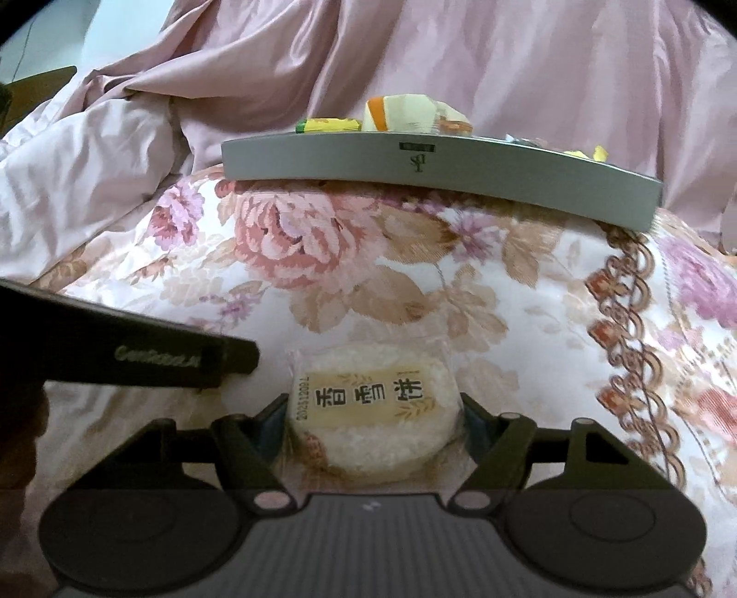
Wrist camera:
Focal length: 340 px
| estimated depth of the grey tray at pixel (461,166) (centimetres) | 19.4 |
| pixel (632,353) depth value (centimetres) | 16.6 |
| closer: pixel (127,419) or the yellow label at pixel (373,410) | yellow label at pixel (373,410) |
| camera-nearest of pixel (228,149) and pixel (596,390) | pixel (596,390) |
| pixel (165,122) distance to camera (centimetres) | 35.0 |
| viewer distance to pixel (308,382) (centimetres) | 13.2 |
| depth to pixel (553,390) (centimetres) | 16.4 |
